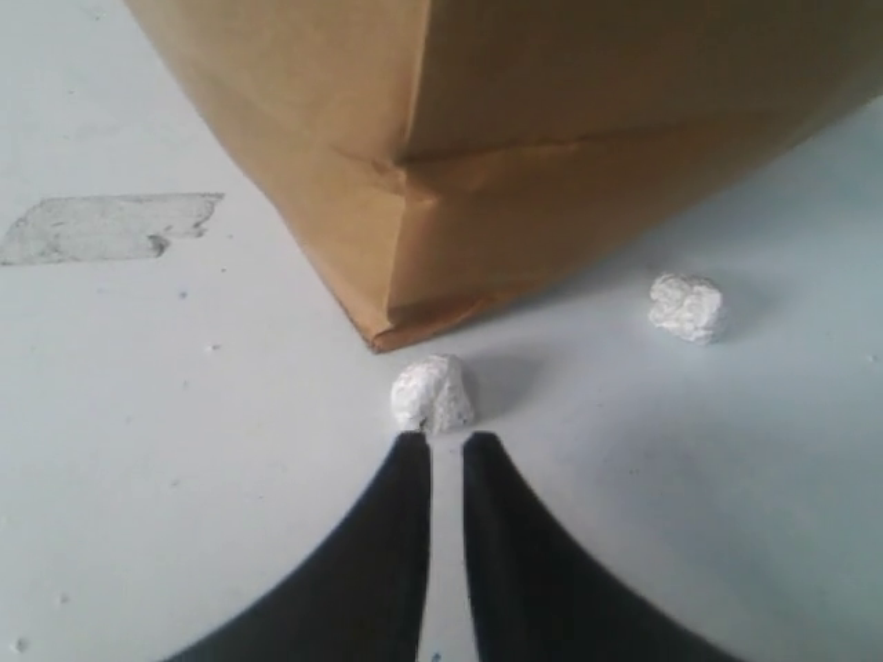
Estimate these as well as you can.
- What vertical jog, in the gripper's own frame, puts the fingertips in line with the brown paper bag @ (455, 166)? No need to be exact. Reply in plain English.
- The gripper's vertical error to the brown paper bag @ (455, 166), expressed in its own frame, is 5 centimeters up.
